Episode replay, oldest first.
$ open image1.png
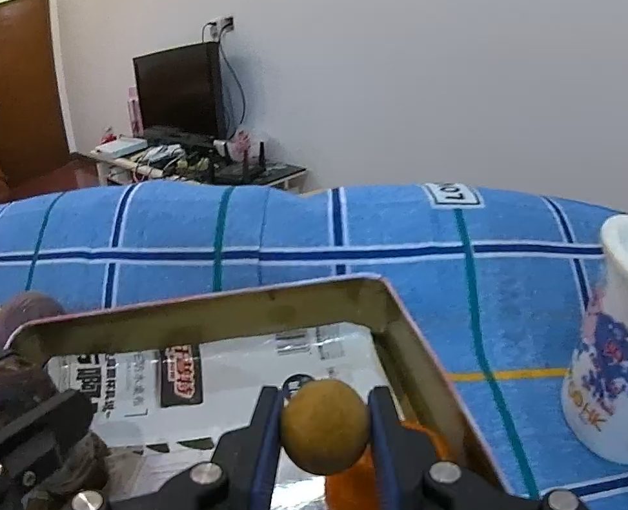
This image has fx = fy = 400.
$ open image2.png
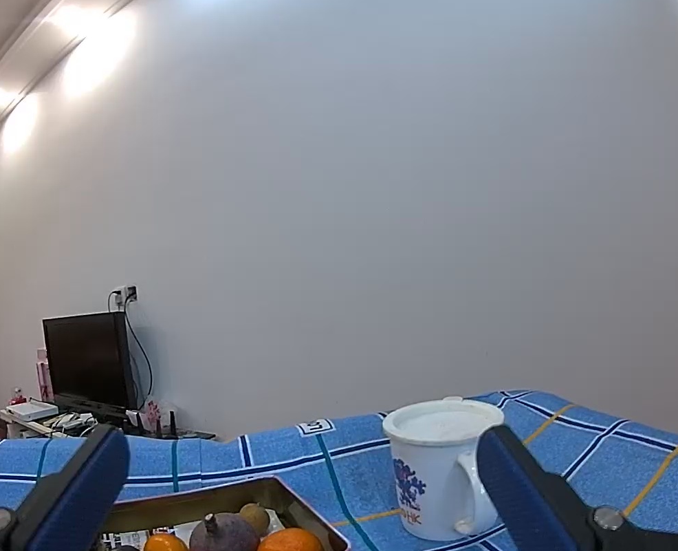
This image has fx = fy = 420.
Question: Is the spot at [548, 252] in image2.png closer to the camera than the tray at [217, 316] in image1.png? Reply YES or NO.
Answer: NO

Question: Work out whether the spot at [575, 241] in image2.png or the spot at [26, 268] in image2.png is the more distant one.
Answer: The spot at [26, 268] in image2.png

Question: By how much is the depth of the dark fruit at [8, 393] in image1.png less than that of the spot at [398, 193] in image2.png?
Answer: 117 centimetres

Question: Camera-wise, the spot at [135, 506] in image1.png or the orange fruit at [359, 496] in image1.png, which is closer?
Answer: The spot at [135, 506] in image1.png

